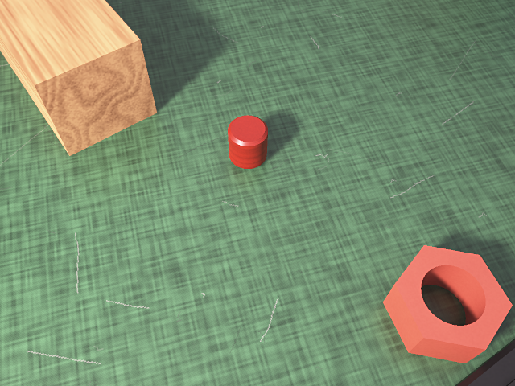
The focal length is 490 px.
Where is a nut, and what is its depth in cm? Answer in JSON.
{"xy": [465, 287], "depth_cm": 20.0}
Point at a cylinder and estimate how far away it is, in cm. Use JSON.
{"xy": [248, 141], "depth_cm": 22.6}
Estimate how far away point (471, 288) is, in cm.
19.6
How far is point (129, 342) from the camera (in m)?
0.196
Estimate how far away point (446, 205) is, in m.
0.234
